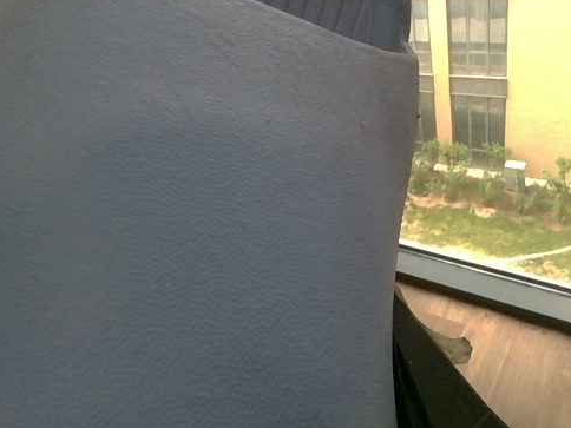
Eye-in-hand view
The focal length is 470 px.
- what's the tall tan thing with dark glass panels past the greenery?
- it's a building with windows.
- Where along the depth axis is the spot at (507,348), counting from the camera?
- Somewhere near 0.957m.
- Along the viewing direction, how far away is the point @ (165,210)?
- Roughly 0.065m from the viewpoint.
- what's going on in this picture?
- a grey-blue, leathery-looking surface fills most of the view, with a wood-look floor and a big window onto a planted yard and a yellowish building at the right.
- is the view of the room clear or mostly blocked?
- it's mostly blocked by something right in front of the camera.
